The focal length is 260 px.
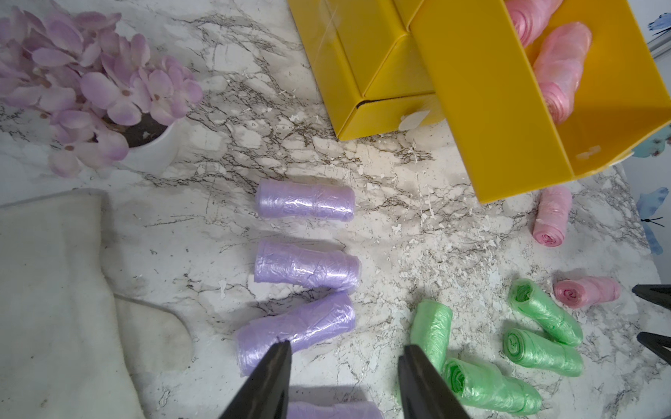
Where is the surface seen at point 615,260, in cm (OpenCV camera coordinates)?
(51.6, 8.7, 45.3)

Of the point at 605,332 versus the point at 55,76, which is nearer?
the point at 55,76

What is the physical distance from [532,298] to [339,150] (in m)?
0.306

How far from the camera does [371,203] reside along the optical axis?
1.035ft

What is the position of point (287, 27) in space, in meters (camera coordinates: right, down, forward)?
(-0.064, -0.228, 0.343)

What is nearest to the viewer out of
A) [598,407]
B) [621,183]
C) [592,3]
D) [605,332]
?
[592,3]

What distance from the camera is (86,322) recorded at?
190 millimetres

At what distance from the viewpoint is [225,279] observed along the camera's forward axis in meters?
0.243

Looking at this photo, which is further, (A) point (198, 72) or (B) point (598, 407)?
(B) point (598, 407)

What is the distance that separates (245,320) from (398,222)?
0.199 meters

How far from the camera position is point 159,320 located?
0.214 m

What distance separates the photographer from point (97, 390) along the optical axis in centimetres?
18.6

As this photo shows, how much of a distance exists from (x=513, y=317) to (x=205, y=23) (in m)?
0.524

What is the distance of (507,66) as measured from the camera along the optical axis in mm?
137

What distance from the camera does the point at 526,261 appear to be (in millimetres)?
377

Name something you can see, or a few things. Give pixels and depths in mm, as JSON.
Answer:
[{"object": "drawer", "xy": [558, 67], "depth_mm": 193}]

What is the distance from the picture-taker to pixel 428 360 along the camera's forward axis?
8.0 centimetres

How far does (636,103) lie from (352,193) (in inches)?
10.20
